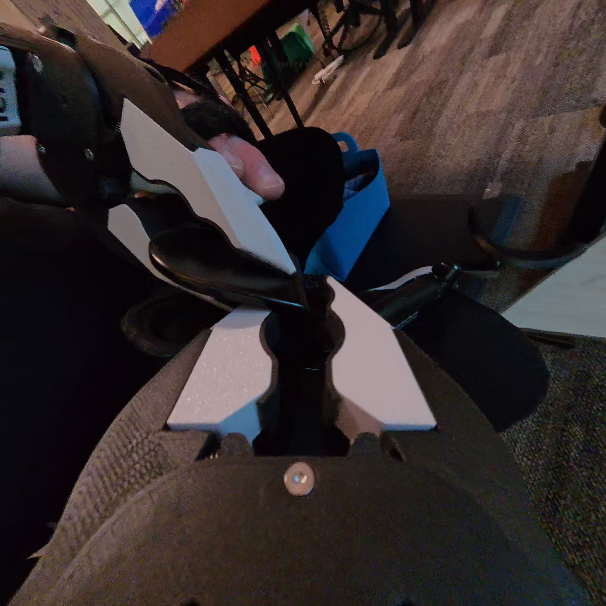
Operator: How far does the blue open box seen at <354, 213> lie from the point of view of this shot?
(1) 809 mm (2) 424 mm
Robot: (1)
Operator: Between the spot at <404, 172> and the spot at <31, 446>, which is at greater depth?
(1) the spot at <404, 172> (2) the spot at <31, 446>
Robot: (1)
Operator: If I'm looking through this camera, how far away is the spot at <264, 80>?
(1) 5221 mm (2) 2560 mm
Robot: (2)
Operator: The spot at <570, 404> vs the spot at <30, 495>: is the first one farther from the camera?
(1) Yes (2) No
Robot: (1)
